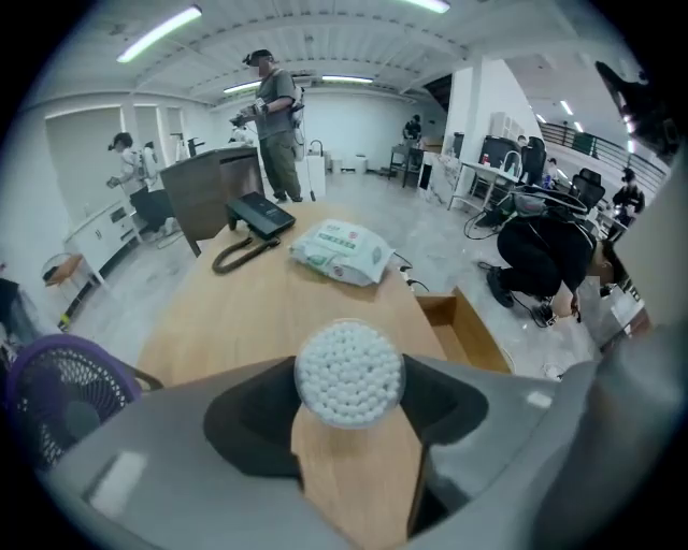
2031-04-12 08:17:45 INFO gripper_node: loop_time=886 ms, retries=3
Depth reading at the cotton swab jar near (349, 373)? Roughly is fine. Answer: About 7cm
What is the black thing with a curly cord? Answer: A desk telephone
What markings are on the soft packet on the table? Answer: It is white with green printing on it.
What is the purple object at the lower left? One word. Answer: Fan
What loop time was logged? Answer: 886 ms
